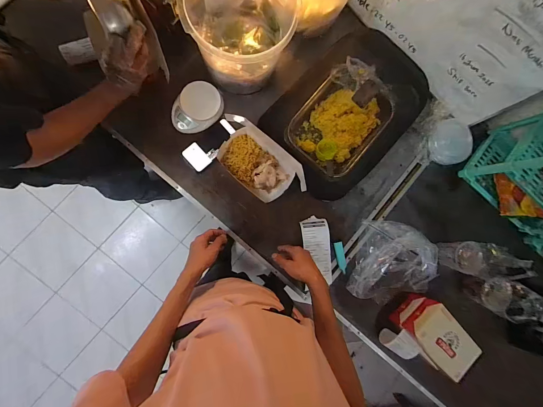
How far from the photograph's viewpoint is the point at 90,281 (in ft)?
4.89

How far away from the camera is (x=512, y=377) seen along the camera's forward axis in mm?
1069

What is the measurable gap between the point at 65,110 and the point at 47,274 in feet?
4.33

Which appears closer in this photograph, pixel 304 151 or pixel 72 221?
pixel 304 151

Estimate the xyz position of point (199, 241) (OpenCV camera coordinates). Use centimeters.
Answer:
(-16.6, 8.7, 63.7)

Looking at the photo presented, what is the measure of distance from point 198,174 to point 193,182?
2.6 cm

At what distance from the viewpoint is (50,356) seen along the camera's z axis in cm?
143.4

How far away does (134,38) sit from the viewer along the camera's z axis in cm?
58.4

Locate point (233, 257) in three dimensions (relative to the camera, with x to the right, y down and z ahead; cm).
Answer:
(-21.8, 31.0, 160.0)

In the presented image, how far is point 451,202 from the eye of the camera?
913mm

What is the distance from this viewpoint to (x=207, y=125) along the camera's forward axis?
780 millimetres

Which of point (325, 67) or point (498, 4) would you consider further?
point (325, 67)

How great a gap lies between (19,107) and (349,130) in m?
0.76

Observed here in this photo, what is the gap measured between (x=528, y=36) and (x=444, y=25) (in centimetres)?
18.0

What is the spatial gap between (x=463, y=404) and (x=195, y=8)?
71.16 inches

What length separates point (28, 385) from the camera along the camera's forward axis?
1.42 meters

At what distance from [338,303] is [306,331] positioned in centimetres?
38.0

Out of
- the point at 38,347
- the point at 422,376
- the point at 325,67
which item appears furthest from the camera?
the point at 38,347

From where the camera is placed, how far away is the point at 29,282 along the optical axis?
1.43 m

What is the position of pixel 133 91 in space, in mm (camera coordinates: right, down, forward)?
(-327, -265, 660)

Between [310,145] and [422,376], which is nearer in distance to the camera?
[310,145]

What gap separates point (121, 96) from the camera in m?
0.65

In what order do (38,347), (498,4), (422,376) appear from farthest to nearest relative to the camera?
(38,347)
(422,376)
(498,4)
